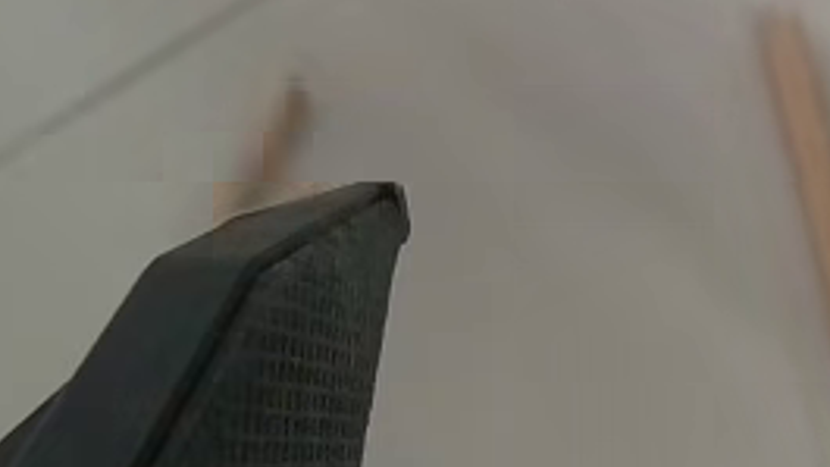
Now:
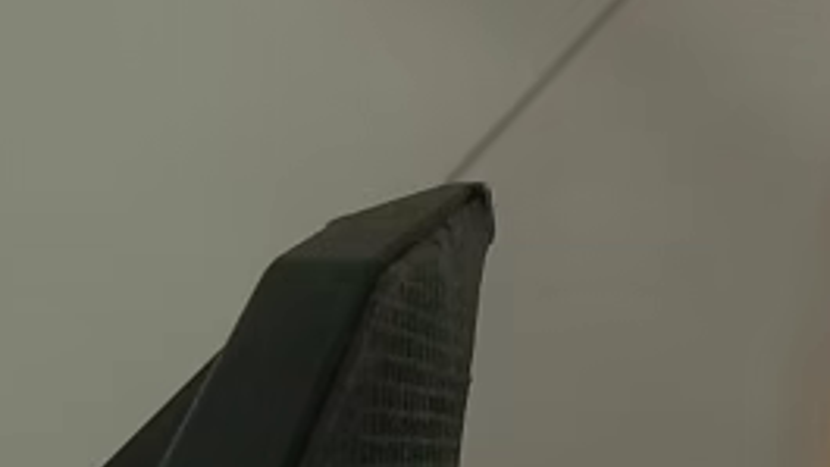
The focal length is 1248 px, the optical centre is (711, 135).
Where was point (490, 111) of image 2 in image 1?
out of view
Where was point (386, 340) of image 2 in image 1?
on the gripper
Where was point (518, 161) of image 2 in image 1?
out of view
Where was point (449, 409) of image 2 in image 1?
on the gripper
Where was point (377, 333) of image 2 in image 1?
on the gripper
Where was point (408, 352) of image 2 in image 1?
on the gripper
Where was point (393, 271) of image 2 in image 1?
on the gripper
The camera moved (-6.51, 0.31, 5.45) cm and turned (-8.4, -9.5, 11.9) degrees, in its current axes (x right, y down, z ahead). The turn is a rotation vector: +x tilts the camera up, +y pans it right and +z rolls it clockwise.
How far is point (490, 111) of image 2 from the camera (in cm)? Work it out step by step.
Match in image 1: out of view, so can't triangulate
Depth by eye ≈ 16.0 cm
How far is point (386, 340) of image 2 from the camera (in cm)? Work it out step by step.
Match in image 1: it moves with the camera, so can't triangulate
Depth by eye ≈ 7.5 cm
